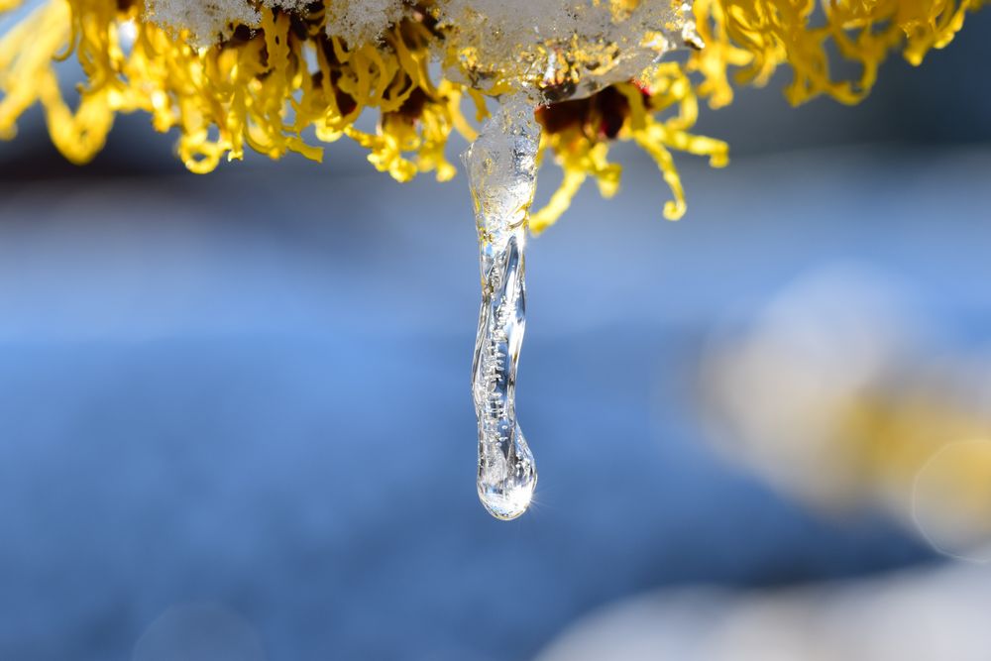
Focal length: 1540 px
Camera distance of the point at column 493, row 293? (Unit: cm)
11.6
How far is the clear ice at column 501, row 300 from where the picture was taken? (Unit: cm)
11.6
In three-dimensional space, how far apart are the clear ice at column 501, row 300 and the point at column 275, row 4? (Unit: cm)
2.7
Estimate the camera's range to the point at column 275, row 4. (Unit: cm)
10.9
